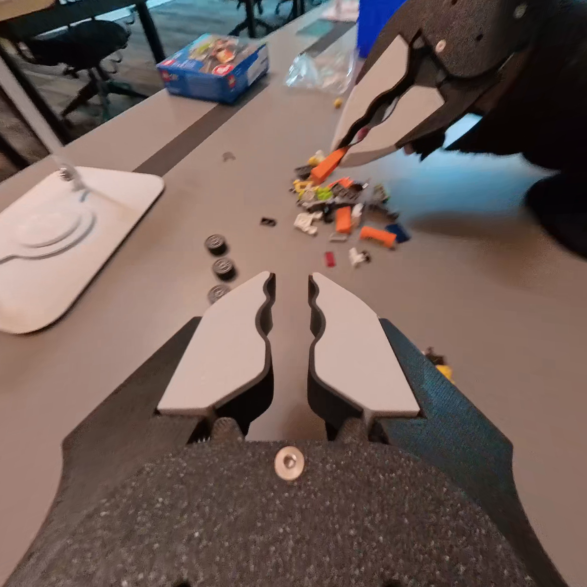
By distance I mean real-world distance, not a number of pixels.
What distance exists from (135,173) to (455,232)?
39.8 cm

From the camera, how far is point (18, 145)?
177.8 centimetres

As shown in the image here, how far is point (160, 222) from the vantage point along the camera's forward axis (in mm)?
281

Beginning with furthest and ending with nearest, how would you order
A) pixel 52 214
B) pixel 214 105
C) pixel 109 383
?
pixel 214 105 → pixel 52 214 → pixel 109 383

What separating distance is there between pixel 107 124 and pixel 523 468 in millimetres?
648

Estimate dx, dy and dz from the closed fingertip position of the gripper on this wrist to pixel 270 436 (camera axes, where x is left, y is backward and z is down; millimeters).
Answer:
(15, -23, 106)

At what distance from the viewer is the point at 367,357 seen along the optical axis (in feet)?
0.255

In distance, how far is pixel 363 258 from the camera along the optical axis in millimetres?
241

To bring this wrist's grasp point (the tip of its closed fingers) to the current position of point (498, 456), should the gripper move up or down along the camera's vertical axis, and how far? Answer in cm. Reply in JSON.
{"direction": "down", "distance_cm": 4.6}

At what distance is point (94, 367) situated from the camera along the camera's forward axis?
19.6 centimetres

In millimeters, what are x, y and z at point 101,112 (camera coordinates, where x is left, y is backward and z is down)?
(1552, -1993, -1468)

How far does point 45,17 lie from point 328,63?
4.819 ft

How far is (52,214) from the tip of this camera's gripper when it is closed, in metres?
0.311

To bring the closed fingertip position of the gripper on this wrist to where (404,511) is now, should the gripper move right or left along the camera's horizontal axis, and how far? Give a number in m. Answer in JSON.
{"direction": "right", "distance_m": 0.020}

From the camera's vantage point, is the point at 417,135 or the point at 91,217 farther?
the point at 91,217

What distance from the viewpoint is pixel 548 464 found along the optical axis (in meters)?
0.152

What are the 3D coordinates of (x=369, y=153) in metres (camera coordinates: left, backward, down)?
(-0.069, -0.223, -0.127)

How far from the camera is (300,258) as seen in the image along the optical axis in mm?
247

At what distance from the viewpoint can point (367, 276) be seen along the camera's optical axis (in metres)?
0.233

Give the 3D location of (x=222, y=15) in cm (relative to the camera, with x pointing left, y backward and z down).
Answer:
(101.9, -351.5, -397.3)

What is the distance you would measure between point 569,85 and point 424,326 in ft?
0.683

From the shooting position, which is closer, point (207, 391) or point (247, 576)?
point (247, 576)

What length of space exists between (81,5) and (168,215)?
1763 mm

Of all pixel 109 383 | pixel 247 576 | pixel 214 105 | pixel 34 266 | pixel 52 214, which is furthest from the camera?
pixel 214 105

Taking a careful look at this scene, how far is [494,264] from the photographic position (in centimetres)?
23.4

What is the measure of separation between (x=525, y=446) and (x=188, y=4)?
6322mm

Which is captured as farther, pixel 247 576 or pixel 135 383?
pixel 135 383
